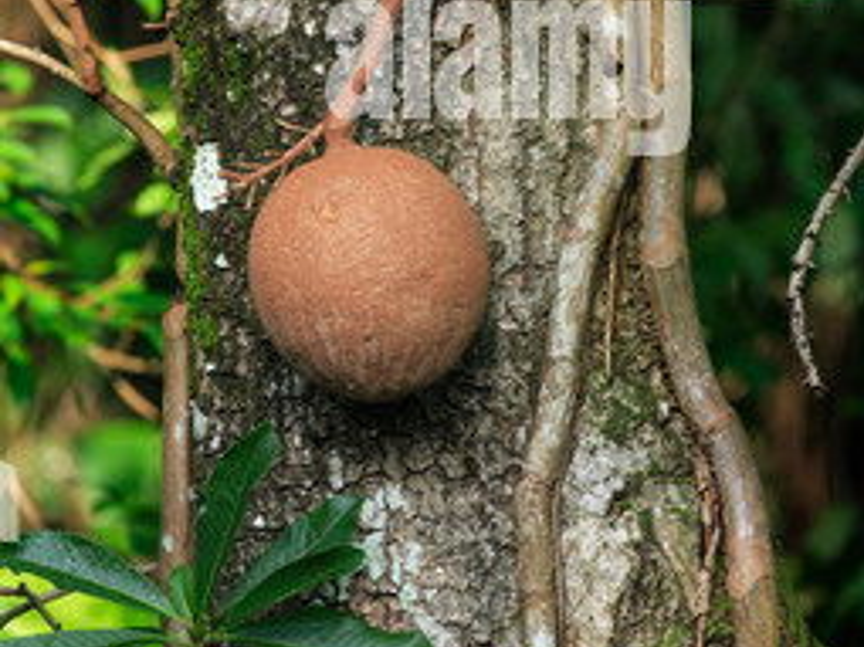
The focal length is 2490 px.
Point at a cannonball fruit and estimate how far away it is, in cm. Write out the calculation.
Location: (367, 272)
Edges: (330, 133), (401, 398)
Span in the image = √((401 - 330)² + (398 - 133)²) = 274 px
Actual span ≈ 17.7 cm
Depth = focal length × actual span / span in the image = 2490 × 17.7 / 274 = 160.9 cm
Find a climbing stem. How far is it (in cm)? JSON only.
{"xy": [709, 414], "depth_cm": 174.2}
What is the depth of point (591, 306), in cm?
172.0
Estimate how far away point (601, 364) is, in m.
1.732
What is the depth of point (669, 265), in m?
1.773
